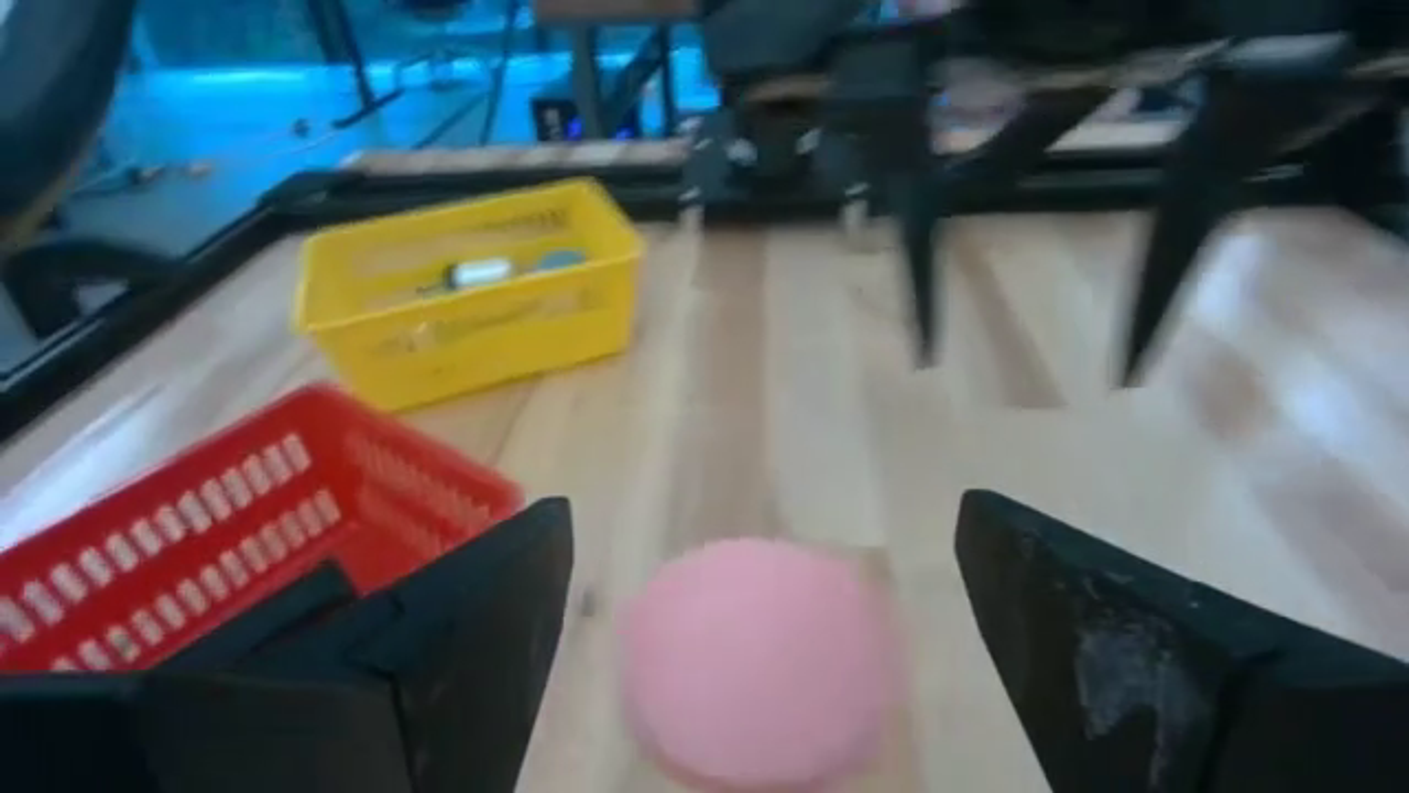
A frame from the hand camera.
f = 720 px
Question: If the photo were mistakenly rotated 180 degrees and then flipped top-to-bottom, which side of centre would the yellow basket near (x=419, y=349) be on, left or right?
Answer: right

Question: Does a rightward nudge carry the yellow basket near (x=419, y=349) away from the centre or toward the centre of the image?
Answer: toward the centre

